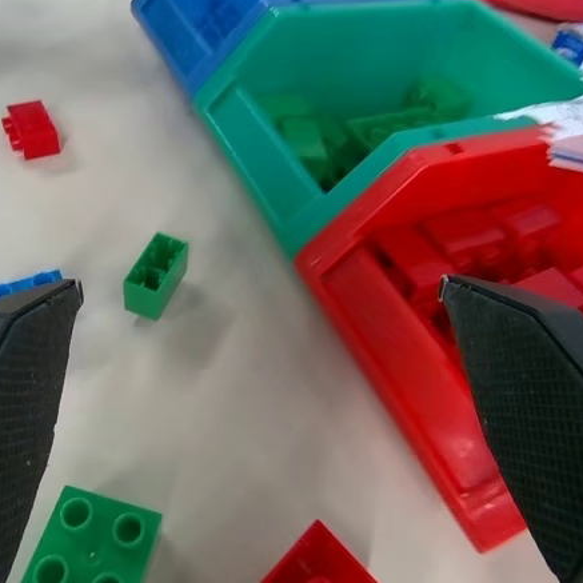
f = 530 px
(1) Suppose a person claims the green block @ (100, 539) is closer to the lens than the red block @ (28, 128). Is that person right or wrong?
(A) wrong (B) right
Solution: B
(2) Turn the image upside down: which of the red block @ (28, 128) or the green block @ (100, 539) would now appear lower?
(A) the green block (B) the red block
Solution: B
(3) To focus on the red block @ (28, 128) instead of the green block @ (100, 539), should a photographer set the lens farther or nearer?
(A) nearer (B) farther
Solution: B
